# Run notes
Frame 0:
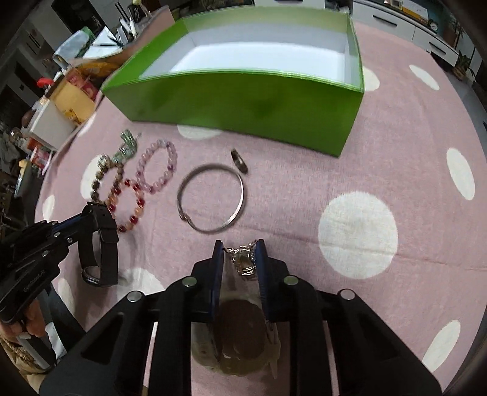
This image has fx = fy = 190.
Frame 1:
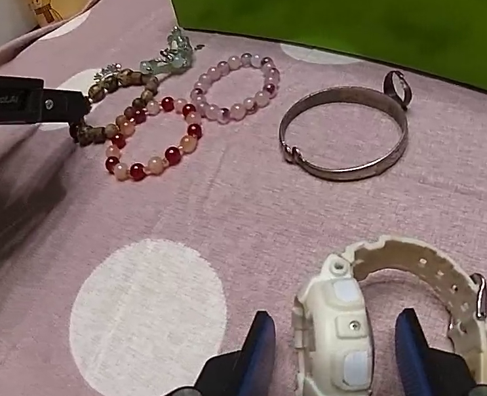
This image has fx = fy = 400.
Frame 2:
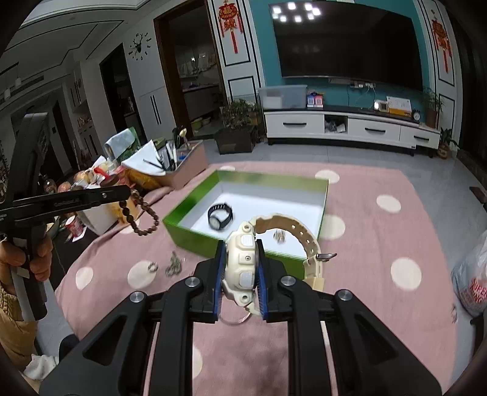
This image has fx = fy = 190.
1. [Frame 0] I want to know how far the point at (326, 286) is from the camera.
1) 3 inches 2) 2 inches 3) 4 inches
3
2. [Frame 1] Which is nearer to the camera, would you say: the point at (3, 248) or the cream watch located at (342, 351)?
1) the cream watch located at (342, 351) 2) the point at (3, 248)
1
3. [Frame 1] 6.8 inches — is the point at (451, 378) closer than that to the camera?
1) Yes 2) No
1
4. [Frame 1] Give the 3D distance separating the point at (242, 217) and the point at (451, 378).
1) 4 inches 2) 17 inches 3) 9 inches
1
